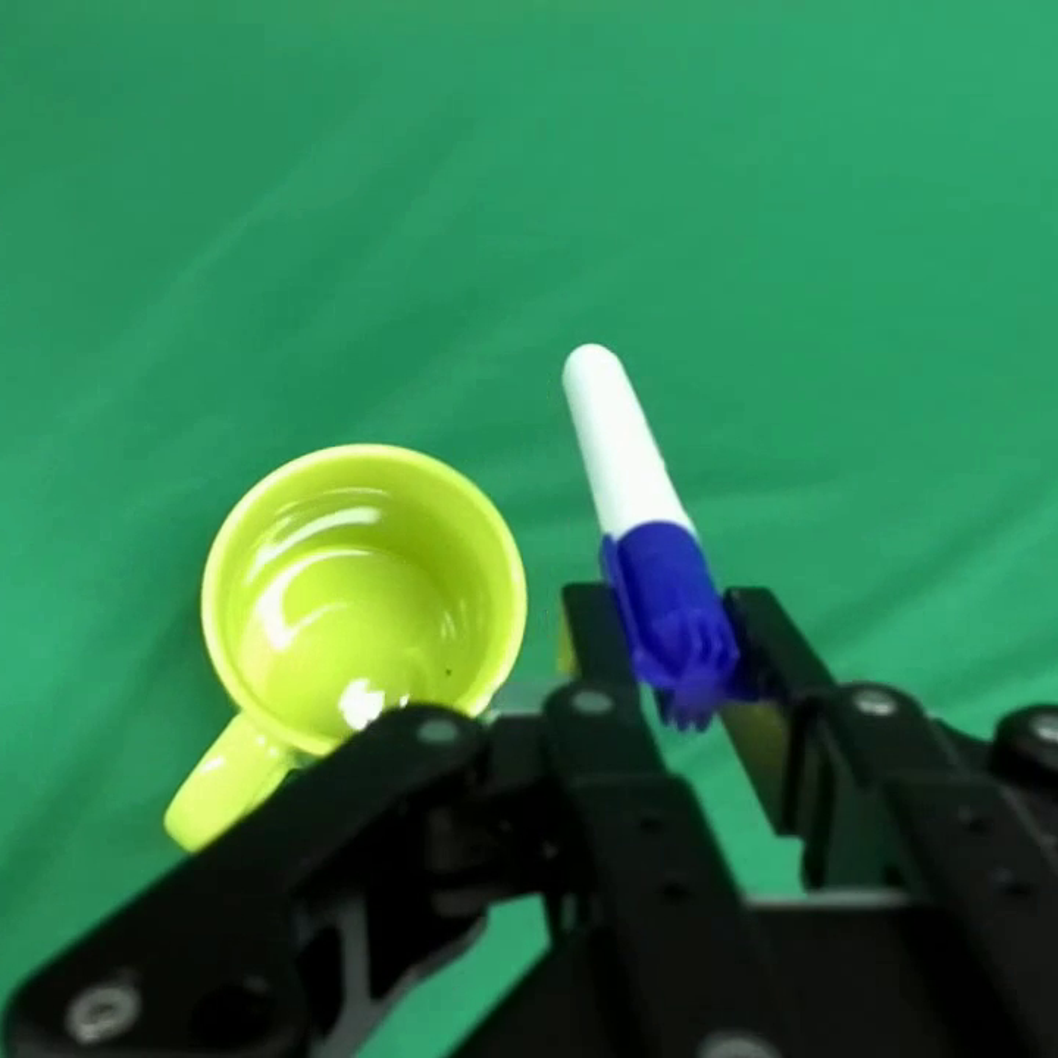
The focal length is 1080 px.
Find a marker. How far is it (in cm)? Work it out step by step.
Position in the image: (656, 570)
Edge pixels: (601, 551), (689, 522)
Size in pixels = √((689 - 601)² + (551 - 522)²) = 93 px
Real size ≈ 1.6 cm
Depth = focal length · real size / size in pixels = 1080 · 1.6 / 93 = 18.6 cm
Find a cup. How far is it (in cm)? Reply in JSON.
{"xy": [362, 575], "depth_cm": 36.4}
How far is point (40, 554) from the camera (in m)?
0.37
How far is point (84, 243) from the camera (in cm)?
40.3
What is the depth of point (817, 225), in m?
0.46
